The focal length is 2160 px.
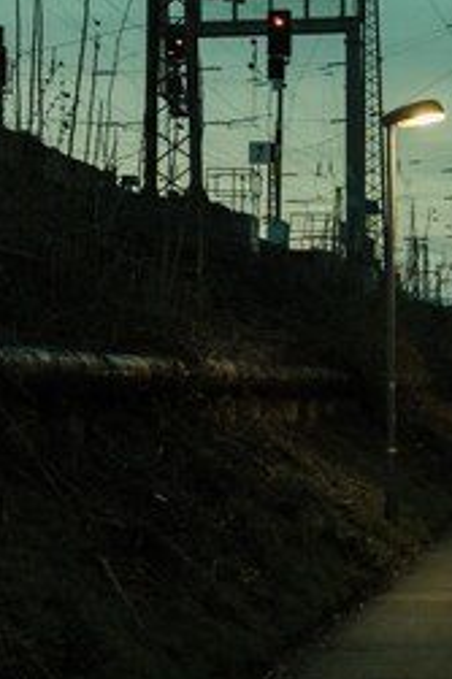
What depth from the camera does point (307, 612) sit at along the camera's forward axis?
785 inches

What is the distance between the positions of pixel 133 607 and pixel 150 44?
18.6 m

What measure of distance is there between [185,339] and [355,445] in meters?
12.8

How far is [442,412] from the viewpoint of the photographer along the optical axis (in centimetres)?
5184

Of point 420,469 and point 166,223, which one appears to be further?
point 420,469

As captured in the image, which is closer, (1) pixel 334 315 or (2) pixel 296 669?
(2) pixel 296 669

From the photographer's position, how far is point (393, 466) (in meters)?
30.6

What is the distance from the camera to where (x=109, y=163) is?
20978 millimetres

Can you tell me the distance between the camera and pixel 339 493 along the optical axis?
95.3ft

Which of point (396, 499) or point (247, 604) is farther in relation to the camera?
point (396, 499)

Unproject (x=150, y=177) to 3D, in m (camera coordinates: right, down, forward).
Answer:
(-1.12, -2.39, 31.69)

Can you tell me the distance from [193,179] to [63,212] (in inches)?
442

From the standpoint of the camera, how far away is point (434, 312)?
2756 inches

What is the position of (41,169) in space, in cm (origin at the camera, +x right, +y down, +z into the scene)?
(-171, -158, 2002)

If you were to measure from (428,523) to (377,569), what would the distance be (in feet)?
26.9

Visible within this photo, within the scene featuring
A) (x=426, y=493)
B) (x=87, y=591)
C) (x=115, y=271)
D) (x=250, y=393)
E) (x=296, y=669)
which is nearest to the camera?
(x=87, y=591)

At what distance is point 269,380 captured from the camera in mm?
30365

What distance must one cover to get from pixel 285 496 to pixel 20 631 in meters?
11.8

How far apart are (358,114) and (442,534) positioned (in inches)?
1100

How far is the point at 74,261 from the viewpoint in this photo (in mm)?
20718

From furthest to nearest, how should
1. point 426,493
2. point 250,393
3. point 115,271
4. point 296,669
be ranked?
1. point 426,493
2. point 250,393
3. point 115,271
4. point 296,669

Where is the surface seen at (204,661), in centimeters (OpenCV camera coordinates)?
(-16, 228, 1554)

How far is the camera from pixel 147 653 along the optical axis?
572 inches
